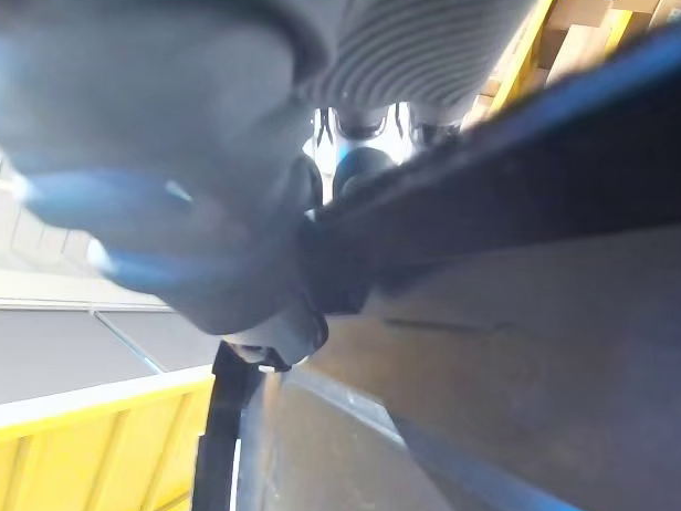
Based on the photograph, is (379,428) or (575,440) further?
(379,428)

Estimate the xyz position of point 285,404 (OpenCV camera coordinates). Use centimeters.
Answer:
(-2.2, 6.0, 13.0)

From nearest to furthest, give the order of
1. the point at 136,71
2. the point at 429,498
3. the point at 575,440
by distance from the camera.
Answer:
the point at 136,71 → the point at 575,440 → the point at 429,498

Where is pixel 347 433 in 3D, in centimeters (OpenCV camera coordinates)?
(0.2, 5.8, 10.5)

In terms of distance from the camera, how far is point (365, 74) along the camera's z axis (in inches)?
2.45

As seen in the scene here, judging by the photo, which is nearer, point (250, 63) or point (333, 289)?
point (250, 63)

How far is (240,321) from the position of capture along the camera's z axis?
7.9 cm

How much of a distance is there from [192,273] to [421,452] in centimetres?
7.3

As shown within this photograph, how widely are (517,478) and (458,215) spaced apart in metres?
0.057

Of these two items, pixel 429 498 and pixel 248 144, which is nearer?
pixel 248 144

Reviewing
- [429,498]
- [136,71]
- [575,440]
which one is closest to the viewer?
[136,71]

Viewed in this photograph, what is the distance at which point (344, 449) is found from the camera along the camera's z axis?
4.15 inches

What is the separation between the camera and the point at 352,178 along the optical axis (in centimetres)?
10.9

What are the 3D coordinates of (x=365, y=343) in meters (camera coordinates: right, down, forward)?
(0.007, 0.026, 0.097)

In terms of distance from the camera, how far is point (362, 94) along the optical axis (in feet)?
0.214

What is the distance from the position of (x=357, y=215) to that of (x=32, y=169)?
55mm

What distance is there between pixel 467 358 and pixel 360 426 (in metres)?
0.045

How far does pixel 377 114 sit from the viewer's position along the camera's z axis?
0.329ft

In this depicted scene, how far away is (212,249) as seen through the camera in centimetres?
6.2

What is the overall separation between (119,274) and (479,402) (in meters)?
0.081

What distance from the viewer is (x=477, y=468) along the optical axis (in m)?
0.075

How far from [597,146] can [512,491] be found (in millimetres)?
69

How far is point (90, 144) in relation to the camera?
45 mm
